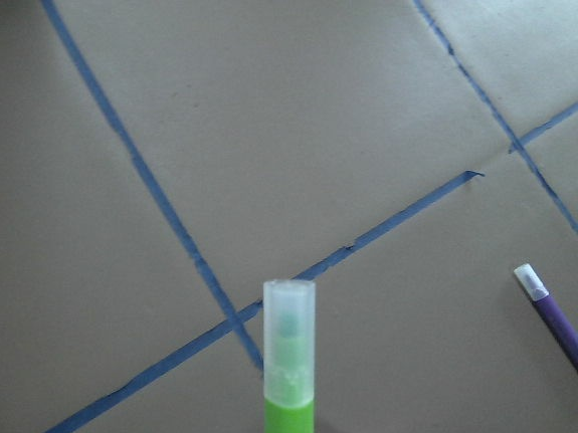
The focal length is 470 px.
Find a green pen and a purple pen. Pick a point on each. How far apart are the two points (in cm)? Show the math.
Green pen: at (289, 298), depth ≈ 13.9 cm
Purple pen: at (559, 326), depth ≈ 46.0 cm
Difference in the image plane ≈ 29.7 cm
Depth difference = 46.0 - 13.9 = 32.1 cm
Total distance = √(difference in the image plane² + depth difference²) = √(29.7² + 32.1²) = 43.7 cm
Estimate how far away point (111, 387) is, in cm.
33.6
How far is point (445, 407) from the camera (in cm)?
40.8
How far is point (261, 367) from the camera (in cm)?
37.2
